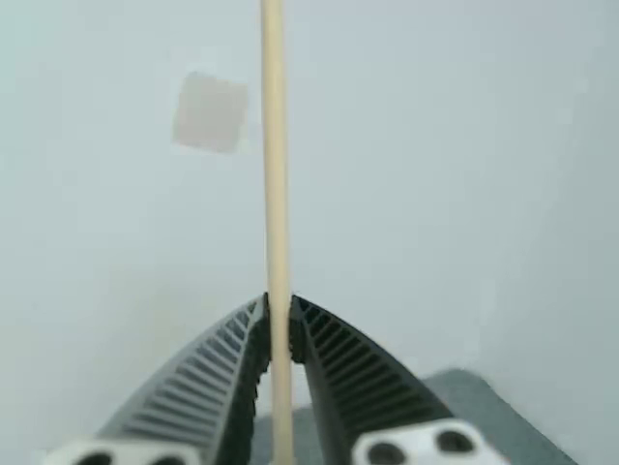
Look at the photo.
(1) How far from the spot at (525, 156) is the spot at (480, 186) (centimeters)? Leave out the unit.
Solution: 8.2
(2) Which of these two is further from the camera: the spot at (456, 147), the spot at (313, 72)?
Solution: spot at (456, 147)
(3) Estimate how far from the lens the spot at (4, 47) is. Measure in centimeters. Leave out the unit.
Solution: 27.4
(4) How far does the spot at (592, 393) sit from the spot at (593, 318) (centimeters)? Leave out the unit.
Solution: 10.3
